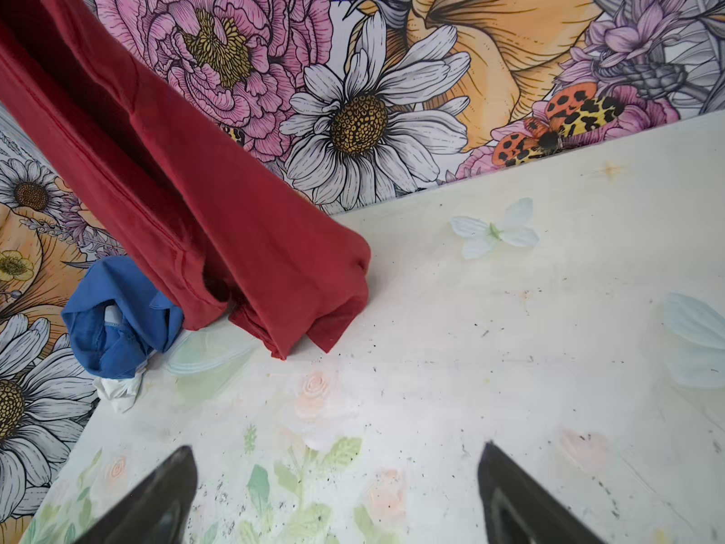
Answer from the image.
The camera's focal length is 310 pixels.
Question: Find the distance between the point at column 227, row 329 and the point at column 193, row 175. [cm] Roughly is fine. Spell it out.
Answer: Thirty-nine centimetres

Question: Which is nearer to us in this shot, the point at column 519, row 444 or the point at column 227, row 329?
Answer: The point at column 519, row 444

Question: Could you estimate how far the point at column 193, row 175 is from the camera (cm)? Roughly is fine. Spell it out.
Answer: Twenty-two centimetres

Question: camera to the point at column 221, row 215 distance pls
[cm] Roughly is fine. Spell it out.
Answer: Twenty-five centimetres

